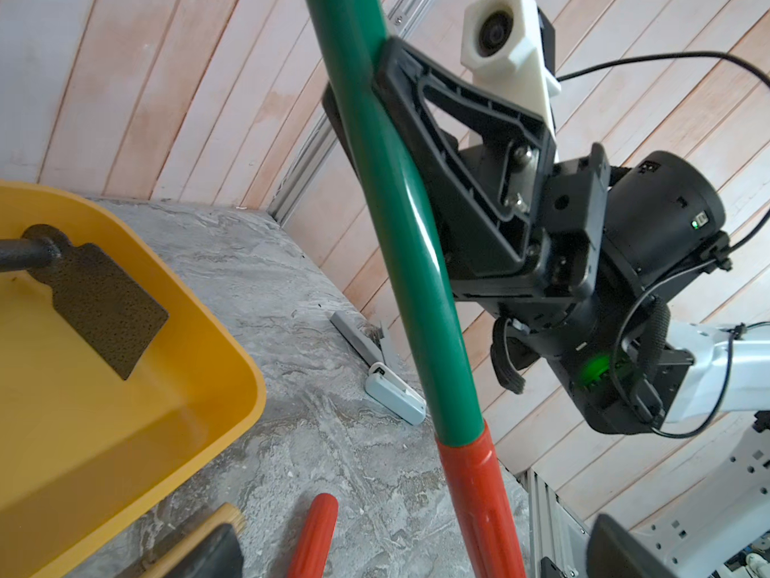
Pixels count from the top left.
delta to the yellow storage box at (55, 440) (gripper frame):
23.7cm left, 9.4cm down, 12.9cm forward
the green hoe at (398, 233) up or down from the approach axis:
up
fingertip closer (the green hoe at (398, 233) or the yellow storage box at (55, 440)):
the green hoe
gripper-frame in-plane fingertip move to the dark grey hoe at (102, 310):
25.0cm left, 4.7cm down
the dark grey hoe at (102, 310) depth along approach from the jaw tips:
21.4cm
